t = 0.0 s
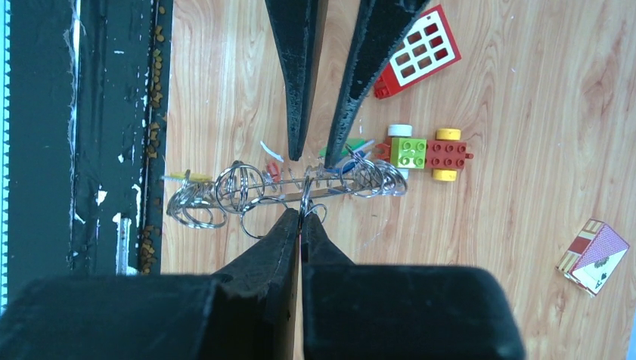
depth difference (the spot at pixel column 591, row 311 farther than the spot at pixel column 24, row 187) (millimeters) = 189
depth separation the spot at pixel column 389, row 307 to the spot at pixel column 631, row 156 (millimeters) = 445
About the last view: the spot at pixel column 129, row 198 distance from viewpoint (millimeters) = 335
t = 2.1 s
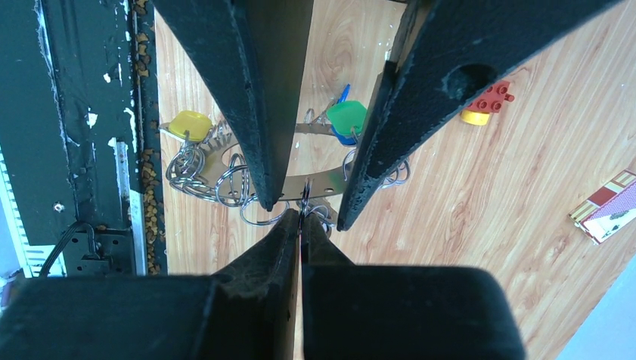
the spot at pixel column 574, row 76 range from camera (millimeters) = 359
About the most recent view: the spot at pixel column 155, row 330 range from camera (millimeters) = 30
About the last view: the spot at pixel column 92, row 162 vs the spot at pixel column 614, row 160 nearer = spot at pixel column 92, row 162
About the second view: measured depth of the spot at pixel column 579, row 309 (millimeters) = 571
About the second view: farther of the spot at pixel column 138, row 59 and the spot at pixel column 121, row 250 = spot at pixel column 121, row 250
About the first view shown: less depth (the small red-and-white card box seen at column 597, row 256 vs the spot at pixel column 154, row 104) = spot at pixel column 154, row 104
